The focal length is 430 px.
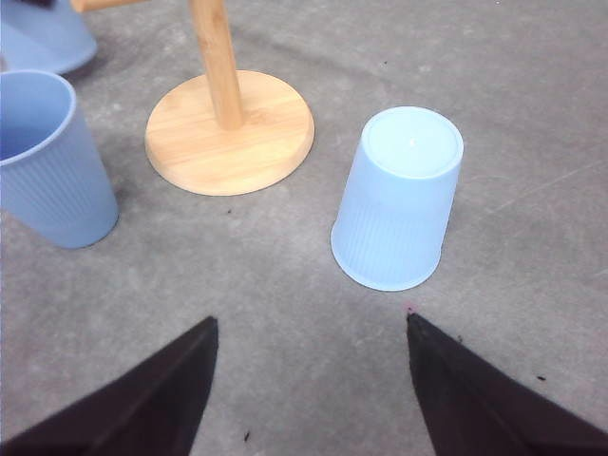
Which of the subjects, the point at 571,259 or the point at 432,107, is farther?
the point at 432,107

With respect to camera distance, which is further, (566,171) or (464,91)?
(464,91)

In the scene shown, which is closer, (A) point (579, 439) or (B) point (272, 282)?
(A) point (579, 439)

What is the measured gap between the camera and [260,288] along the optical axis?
0.309 meters

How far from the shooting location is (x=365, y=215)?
0.870ft

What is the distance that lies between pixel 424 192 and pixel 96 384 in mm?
233

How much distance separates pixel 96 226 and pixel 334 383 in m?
0.204

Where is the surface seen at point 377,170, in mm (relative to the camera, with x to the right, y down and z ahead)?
(36, -31, 237)

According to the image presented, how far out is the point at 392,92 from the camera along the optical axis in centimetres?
42.8

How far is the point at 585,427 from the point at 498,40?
49.6cm

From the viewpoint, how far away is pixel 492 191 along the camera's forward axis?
1.178 ft

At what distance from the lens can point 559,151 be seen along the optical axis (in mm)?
384

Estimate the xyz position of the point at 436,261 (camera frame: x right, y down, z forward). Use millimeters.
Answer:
(90, 25, 312)

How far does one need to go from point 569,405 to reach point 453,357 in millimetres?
226

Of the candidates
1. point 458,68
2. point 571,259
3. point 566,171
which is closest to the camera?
point 571,259

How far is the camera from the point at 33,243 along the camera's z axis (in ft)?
1.081

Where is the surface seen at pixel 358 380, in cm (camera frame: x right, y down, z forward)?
(2.9, 9.8, 27.4)

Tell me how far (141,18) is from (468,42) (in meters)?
0.372

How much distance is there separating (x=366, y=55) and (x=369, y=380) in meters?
0.339

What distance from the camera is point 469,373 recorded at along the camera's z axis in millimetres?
90

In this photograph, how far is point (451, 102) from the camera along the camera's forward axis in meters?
0.420

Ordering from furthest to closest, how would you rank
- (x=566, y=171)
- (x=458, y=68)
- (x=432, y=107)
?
(x=458, y=68), (x=432, y=107), (x=566, y=171)

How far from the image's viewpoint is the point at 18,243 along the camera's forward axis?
32.9cm
